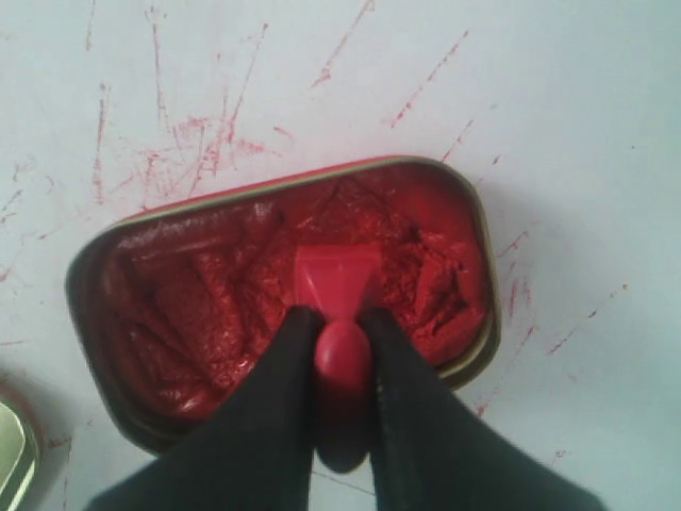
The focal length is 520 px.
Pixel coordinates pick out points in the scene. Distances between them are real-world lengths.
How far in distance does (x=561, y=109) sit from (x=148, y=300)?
0.150 meters

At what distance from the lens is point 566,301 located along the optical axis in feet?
0.630

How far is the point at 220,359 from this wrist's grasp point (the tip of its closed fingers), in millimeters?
73

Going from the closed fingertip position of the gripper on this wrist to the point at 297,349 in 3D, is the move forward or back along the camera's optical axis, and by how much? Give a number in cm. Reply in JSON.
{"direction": "back", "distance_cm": 2.2}

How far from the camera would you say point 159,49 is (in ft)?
0.538

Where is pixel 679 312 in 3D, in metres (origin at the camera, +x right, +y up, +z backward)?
(0.126, -0.029, -0.196)

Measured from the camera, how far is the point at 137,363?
172 mm

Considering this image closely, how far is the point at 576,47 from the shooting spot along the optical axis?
0.173 metres

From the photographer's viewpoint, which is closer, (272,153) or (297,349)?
(297,349)

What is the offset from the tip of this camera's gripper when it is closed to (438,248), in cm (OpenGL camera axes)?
(3.2, 2.9, -5.4)

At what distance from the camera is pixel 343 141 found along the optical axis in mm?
174

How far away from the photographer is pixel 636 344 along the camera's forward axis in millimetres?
198

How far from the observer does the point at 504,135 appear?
7.00 inches

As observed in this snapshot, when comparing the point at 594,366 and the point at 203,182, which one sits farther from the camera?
the point at 594,366

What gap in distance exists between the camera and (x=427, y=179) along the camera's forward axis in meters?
0.163

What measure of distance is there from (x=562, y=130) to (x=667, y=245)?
2.32 inches

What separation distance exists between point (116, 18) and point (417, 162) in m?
0.102

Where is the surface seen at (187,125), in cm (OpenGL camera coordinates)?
(-4.9, 3.5, -17.0)

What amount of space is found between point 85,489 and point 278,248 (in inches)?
4.60

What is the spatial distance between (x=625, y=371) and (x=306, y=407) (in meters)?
0.157

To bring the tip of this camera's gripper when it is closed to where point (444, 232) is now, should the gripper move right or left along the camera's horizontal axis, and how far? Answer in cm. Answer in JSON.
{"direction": "right", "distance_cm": 3.3}

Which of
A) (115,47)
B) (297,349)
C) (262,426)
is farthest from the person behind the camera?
(115,47)

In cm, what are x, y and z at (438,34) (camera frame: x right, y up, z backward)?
(3.2, 6.4, -16.9)

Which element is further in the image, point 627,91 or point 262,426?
point 627,91

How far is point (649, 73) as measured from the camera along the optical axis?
17.7 centimetres

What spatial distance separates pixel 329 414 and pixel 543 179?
0.121 metres

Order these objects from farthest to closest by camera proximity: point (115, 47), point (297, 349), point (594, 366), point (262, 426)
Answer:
point (594, 366)
point (115, 47)
point (297, 349)
point (262, 426)
